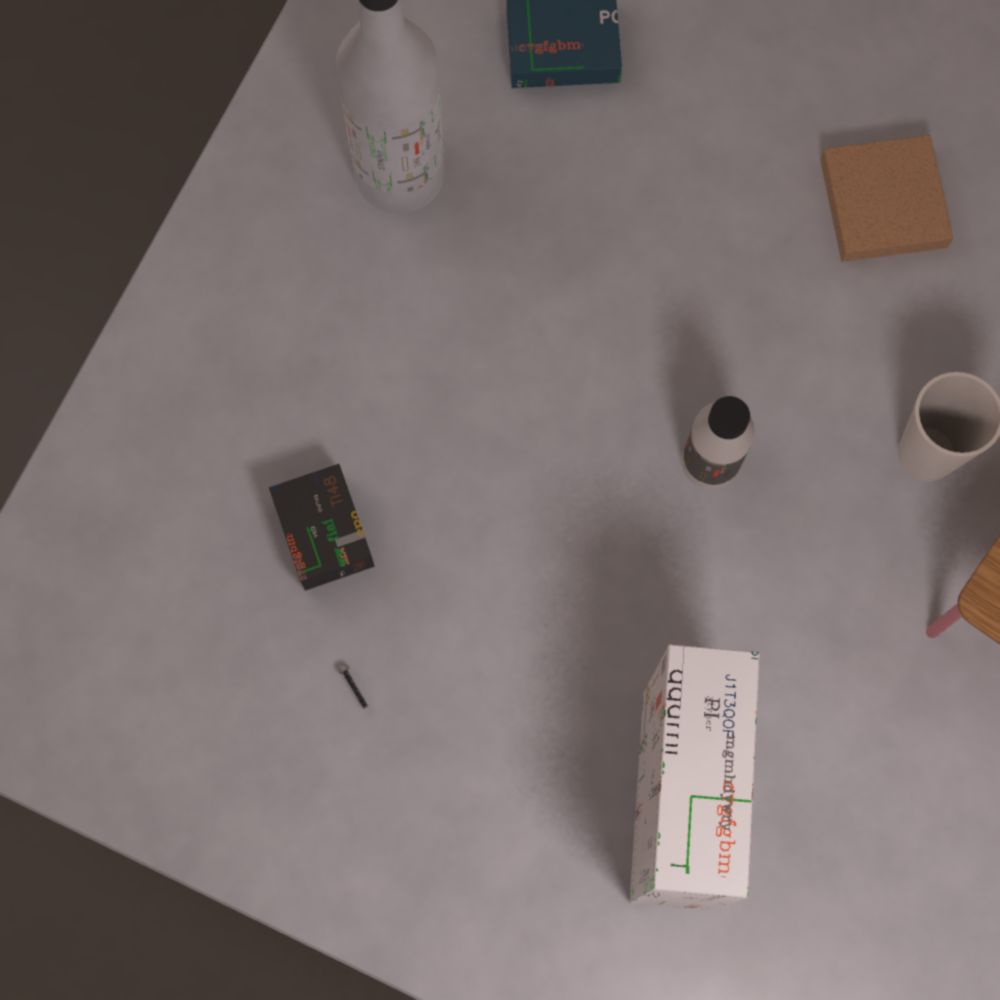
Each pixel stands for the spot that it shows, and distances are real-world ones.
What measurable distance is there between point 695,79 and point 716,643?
0.490m

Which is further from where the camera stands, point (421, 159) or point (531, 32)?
point (531, 32)

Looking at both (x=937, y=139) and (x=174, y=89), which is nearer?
(x=937, y=139)

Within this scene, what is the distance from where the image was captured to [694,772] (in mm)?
1164

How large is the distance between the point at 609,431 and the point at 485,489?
4.40 inches

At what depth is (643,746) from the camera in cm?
134.1

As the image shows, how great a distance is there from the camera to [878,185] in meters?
1.481

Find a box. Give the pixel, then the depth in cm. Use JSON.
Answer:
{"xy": [563, 42], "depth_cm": 150.8}

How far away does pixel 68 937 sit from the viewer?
1.977 m

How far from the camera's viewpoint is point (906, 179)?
148.3cm

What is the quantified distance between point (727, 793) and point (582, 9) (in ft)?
2.325

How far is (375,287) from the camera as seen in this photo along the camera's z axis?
1.479m

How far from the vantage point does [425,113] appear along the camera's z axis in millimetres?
1349

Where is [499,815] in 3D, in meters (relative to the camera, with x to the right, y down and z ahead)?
(0.000, 0.242, 1.367)

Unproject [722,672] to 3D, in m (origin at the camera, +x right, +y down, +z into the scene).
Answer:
(0.147, 0.114, 1.181)

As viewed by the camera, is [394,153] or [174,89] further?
[174,89]

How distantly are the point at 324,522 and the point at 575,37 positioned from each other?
1.547 feet

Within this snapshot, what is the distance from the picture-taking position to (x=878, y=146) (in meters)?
1.490
